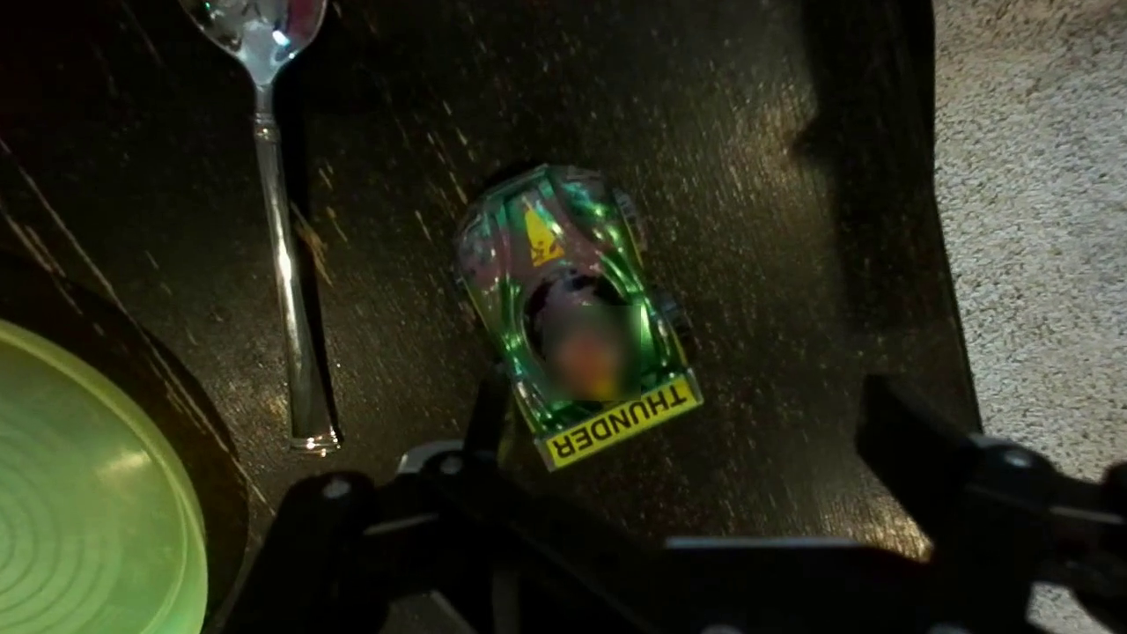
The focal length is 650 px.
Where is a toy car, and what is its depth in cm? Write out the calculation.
Location: (588, 333)
Opposite edges: (513, 178), (632, 435)
Size in the image = √((632 − 513)² + (435 − 178)²) = 283 px
Physical size ≈ 8.4 cm
Distance from the camera = focal length × physical size ÷ size in the image = 650 × 8.4 ÷ 283 = 19.3 cm
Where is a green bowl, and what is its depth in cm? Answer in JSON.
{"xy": [103, 556], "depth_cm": 23.3}
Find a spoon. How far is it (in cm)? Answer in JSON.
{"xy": [264, 29], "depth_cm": 17.5}
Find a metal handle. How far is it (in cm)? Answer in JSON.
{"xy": [314, 434], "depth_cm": 22.8}
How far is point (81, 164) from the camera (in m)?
0.193
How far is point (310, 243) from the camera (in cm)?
20.8
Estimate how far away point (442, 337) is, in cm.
22.3
